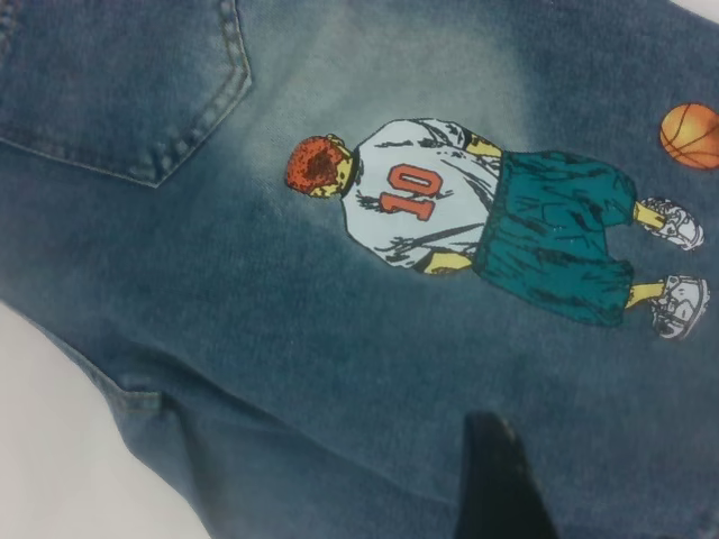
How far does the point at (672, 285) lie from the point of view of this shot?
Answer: About 25.0 cm.
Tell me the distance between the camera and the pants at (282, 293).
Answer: About 26.6 cm.
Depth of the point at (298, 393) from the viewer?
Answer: About 25.8 cm.
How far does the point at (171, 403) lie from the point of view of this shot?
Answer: About 27.1 cm.
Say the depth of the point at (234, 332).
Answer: About 26.4 cm.
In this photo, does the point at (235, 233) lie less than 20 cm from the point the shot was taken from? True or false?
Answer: False.
